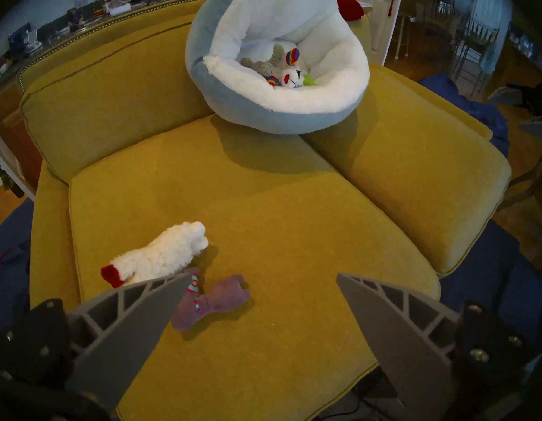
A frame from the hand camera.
Give me the depth of the purple plush at pixel [216, 301]. A rough figure will do.

29 centimeters

Need depth of the lamb at pixel [166, 254] from the camera. A rough figure will do.

30 centimeters

Which of the spot at [391, 48] or the spot at [104, 324] is the shorter distance from the camera?

The spot at [104, 324]

How far into the scene is the spot at [135, 62], counting from the camera? A rough figure will do.

50 centimeters

In the actual world, the spot at [429, 179] is how far from the spot at [219, 25]? A rough figure will do.

53 centimeters

Please determine how far apart the purple plush at pixel [216, 301] and the lamb at pixel [166, 254] are. A rough figure will do.

10 centimeters

How far does the spot at [391, 48] sit from the spot at [235, 192]? A rough figure will do.

349 centimeters

